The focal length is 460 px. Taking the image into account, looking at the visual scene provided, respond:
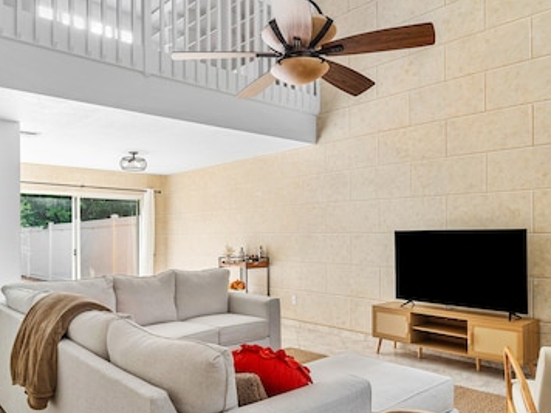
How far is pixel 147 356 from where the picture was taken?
5.09ft

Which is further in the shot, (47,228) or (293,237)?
(47,228)

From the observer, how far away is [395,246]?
460cm

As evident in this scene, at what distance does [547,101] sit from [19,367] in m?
4.15

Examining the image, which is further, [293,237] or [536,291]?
[293,237]

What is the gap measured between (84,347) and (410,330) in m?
3.17

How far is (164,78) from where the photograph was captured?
13.0 feet

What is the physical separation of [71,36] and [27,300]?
198 cm

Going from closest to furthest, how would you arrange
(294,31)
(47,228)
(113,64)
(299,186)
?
(294,31), (113,64), (299,186), (47,228)

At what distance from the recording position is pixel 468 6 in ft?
14.2

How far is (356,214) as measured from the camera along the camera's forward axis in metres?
5.12

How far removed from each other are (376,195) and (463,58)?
4.96 feet

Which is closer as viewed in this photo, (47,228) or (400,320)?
(400,320)

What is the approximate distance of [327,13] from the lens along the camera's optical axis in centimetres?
562

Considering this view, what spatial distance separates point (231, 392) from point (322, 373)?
107 cm

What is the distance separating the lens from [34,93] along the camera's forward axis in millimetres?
3200

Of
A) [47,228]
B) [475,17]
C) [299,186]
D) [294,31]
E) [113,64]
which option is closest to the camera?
[294,31]

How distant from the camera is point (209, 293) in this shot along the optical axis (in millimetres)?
4295

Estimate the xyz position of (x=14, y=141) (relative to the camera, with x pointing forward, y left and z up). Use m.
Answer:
(4.10, 2.41, 0.59)

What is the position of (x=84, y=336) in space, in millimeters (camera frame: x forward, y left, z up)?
(1930, 845, -574)

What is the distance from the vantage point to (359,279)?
508cm

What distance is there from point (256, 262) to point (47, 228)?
3.84 meters

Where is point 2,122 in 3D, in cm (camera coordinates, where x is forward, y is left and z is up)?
(401, 247, 75)
